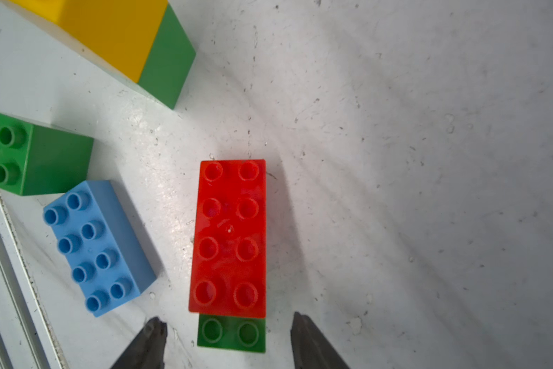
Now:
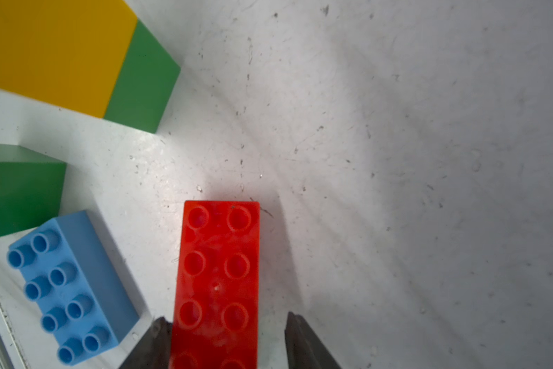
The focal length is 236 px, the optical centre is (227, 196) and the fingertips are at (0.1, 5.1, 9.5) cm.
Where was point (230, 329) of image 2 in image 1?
[242, 259]
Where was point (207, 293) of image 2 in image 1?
[222, 233]
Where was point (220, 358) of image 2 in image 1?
[235, 282]
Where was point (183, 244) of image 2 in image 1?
[201, 194]
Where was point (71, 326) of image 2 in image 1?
[97, 279]
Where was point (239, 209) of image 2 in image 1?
[248, 163]
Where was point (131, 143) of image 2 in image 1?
[152, 119]
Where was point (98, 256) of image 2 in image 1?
[121, 219]
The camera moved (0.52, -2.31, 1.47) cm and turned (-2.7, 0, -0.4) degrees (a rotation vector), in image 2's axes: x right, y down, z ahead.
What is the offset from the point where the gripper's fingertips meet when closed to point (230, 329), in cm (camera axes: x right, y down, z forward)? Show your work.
Match in image 1: (242, 259)
Lens distortion: small
Corrected for the turn = (242, 259) rotated by (2.7, 0, 0.4) degrees = (241, 247)
Disparity in y = 247 − 329 = -82 px
Pixels from centre = 247 − 196 = 51 px
Depth = (focal length × move down − pixels from centre × move ahead) ÷ disparity = (236 × (-2.31) − 51 × 1.47) ÷ (-82) = (-545.16 − 74.97) ÷ (-82) = -620.13 ÷ (-82) = 7.6 cm
Right of the camera ≈ 0.1 cm
Down from the camera ≈ 4.0 cm
From the fingertips = (right, down, depth) − fingertips = (0.1, 4.0, 7.6) − (0.1, 5.1, 9.5) = (0.0, -1.1, -1.9) cm
Between the fingers? no
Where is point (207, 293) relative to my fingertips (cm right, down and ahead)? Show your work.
Match in image 1: (222, 233)
Lens distortion: small
Corrected for the turn = (222, 233) rotated by (2.7, 0, 0.4) degrees = (222, 222)
Disparity in y = 222 − 293 = -71 px
Pixels from centre = 222 − 196 = 26 px
Depth = (focal length × move down − pixels from centre × move ahead) ÷ disparity = (236 × (-2.31) − 26 × 1.47) ÷ (-71) = (-545.16 − 38.22) ÷ (-71) = -583.38 ÷ (-71) = 8.2 cm
Right of the camera ≈ -0.7 cm
Down from the camera ≈ 3.1 cm
From the fingertips = (right, down, depth) − fingertips = (-0.7, 3.1, 8.2) − (0.1, 5.1, 9.5) = (-0.8, -2.0, -1.3) cm
Between the fingers? no
